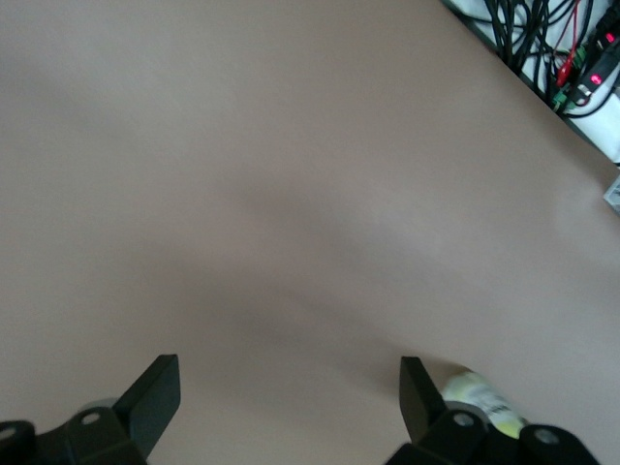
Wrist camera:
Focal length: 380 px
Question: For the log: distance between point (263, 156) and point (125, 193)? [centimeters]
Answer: 15.6 centimeters

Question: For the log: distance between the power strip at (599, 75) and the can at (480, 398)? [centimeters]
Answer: 44.3 centimeters

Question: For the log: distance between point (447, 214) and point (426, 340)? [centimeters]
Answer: 18.5 centimeters

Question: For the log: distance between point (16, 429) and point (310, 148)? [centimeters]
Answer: 37.8 centimeters

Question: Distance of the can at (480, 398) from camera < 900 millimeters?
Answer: Yes

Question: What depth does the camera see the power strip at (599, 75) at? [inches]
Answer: 17.9 inches

